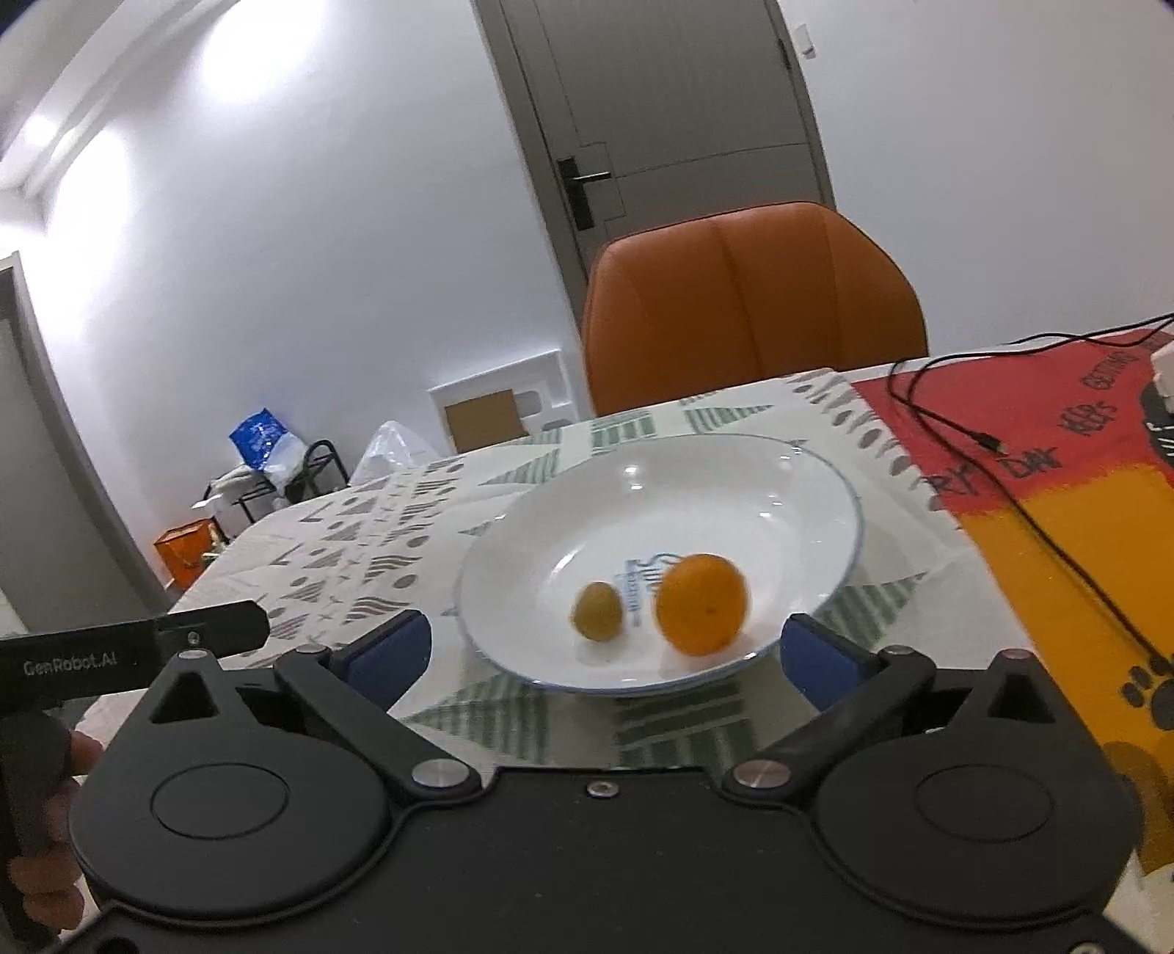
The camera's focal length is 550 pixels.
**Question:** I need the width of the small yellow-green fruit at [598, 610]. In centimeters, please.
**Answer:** Something like 2.4 centimeters.

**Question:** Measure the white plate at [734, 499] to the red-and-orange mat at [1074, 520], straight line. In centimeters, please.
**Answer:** 21.2 centimeters

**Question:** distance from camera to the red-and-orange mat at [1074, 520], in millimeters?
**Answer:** The camera is 224 millimeters from the red-and-orange mat at [1074, 520].

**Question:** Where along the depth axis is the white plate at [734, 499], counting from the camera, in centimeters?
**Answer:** The camera is 31.7 centimeters from the white plate at [734, 499].

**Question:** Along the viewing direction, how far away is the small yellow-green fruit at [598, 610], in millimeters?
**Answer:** About 249 millimeters.

